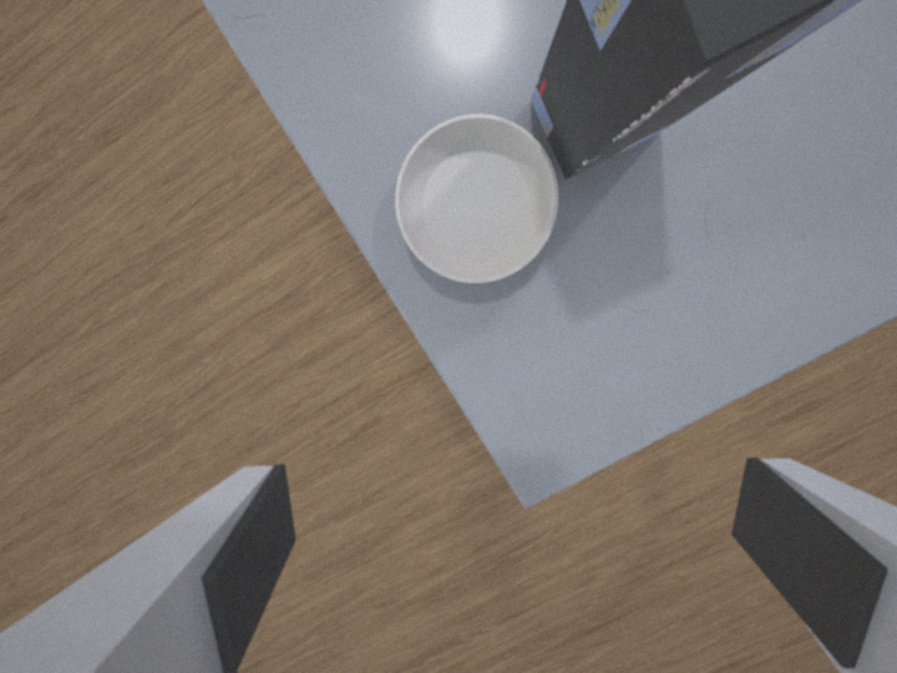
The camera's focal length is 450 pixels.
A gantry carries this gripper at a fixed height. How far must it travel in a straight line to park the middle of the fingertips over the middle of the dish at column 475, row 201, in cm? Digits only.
6.6
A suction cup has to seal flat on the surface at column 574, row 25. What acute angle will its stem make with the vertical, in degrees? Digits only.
90
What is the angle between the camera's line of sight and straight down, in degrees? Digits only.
11
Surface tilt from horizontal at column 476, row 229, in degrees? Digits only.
0
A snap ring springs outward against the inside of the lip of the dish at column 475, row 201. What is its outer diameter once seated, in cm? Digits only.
6.1
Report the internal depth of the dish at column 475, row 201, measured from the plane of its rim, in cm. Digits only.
1.7
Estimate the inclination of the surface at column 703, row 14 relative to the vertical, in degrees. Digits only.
90
